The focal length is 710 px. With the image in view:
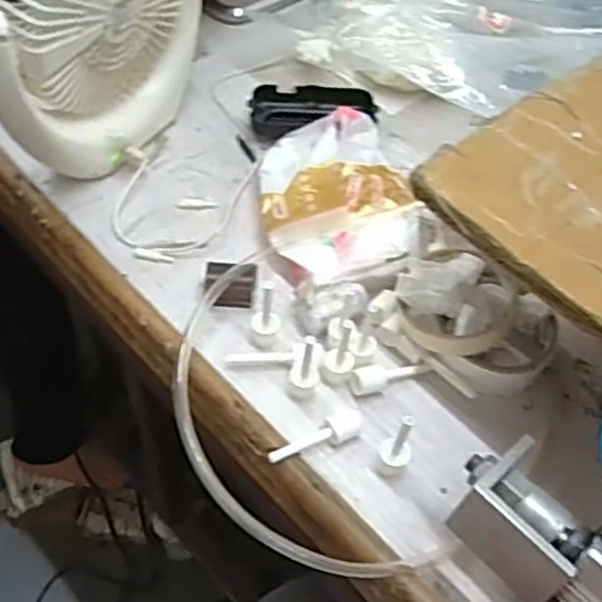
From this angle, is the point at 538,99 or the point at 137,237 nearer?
the point at 538,99

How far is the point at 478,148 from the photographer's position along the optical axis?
17.63 inches

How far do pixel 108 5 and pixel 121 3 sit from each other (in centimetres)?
1.3

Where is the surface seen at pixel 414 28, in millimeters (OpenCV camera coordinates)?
(101, -246, 650)

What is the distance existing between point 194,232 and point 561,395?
0.303 m

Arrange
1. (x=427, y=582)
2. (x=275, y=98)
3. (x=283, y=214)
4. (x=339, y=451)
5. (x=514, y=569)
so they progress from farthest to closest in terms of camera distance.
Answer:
1. (x=275, y=98)
2. (x=283, y=214)
3. (x=339, y=451)
4. (x=427, y=582)
5. (x=514, y=569)

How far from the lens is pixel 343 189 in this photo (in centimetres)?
54.8

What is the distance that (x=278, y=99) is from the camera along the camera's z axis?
0.649 metres

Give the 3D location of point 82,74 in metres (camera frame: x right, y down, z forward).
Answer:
(-0.160, -0.166, 0.519)

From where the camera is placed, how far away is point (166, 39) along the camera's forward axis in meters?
0.594

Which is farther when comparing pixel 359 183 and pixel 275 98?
pixel 275 98

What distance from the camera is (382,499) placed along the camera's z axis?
455 millimetres

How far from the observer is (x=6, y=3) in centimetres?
45.2

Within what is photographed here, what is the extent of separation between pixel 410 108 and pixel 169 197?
9.73 inches

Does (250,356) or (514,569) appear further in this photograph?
(250,356)

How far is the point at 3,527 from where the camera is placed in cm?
109.0

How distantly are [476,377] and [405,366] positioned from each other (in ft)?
0.162

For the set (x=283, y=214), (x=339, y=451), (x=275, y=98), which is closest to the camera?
(x=339, y=451)

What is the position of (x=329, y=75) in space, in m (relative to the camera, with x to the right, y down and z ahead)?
(0.027, -0.219, 0.699)

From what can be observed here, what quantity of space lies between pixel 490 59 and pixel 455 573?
44.7cm

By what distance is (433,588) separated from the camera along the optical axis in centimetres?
42.3

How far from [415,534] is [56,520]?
0.819 meters

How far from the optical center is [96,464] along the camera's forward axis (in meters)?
1.080
